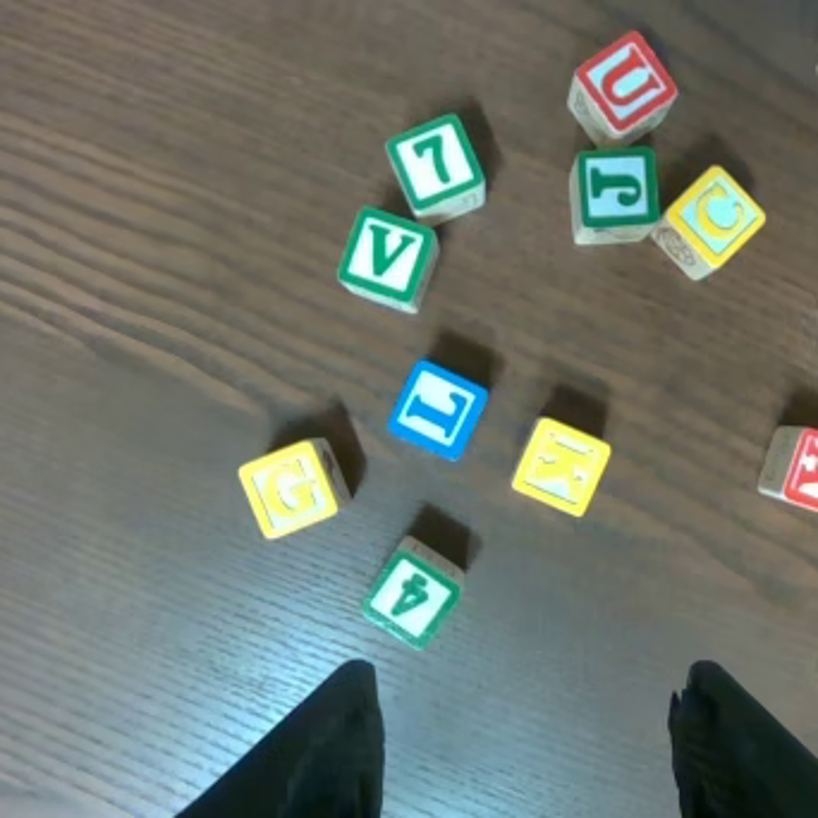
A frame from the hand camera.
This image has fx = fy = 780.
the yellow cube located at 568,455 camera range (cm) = 29.9
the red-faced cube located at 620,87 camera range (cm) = 29.7
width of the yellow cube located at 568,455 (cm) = 3.0
